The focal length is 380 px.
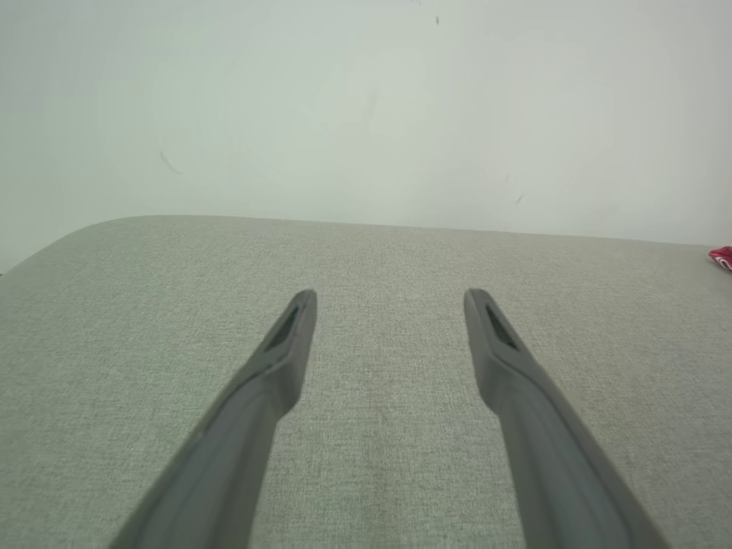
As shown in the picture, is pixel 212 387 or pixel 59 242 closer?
pixel 212 387

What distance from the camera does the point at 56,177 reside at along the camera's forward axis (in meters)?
0.568

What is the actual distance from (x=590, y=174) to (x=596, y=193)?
3.8 centimetres

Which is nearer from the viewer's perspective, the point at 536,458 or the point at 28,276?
the point at 536,458

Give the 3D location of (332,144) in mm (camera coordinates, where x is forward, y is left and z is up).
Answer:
(559, 51, 196)

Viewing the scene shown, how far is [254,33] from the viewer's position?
0.488 metres

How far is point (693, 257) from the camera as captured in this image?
1.433 ft

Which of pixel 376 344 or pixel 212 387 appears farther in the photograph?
pixel 376 344

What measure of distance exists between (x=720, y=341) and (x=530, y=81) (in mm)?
415

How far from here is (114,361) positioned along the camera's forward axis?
0.242 metres

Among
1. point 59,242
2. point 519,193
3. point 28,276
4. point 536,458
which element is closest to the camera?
point 536,458

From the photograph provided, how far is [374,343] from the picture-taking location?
0.851 ft

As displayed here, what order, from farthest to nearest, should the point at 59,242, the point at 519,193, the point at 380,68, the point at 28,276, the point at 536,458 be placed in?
the point at 519,193
the point at 380,68
the point at 59,242
the point at 28,276
the point at 536,458

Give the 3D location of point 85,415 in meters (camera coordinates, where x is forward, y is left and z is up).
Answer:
(0.209, 0.155, -0.078)

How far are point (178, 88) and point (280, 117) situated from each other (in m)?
0.142

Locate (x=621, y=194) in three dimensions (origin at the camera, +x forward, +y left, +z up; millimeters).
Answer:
(608, -435, 137)

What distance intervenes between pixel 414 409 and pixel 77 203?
0.636 meters

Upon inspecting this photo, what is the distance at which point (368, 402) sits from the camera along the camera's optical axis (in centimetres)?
22.0

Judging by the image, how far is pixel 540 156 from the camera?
57.5 cm

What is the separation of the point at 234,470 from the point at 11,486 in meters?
0.200

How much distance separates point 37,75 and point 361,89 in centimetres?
44.5

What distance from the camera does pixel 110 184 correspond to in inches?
22.69

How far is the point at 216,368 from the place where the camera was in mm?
238
